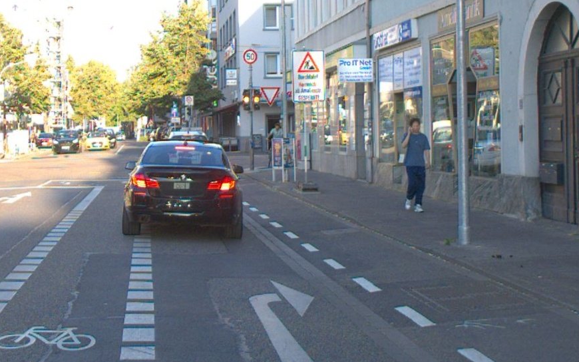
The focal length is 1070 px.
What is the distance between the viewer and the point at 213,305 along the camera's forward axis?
10.2 m

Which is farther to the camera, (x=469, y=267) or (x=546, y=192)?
(x=546, y=192)

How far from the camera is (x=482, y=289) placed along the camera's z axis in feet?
34.9

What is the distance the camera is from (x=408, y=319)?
9.37 m

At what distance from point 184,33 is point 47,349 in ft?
223

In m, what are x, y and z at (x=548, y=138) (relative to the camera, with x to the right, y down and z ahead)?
(4.23, -0.68, 17.97)

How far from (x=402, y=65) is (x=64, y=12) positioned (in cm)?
1675

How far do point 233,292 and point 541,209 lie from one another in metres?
8.39

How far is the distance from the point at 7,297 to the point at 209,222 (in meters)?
5.75

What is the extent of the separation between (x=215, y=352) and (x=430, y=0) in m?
16.8

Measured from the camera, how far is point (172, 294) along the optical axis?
10770 mm

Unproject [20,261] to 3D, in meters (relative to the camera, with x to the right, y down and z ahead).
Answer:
(-3.39, 0.97, 13.38)

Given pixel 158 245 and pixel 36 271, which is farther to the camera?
pixel 158 245

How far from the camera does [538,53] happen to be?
1792 centimetres

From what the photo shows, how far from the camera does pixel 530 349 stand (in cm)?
790

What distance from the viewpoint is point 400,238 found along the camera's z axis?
52.2ft

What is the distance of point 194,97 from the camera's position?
70041 millimetres

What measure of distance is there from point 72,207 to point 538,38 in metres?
11.2

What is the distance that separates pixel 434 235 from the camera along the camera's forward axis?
627 inches

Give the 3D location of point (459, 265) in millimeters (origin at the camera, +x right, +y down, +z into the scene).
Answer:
(1952, 920, 12633)

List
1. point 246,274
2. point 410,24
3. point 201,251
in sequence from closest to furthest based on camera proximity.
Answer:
point 246,274 < point 201,251 < point 410,24

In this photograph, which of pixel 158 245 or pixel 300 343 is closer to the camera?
pixel 300 343

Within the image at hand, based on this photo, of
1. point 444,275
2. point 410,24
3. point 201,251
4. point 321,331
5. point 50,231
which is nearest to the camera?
point 321,331
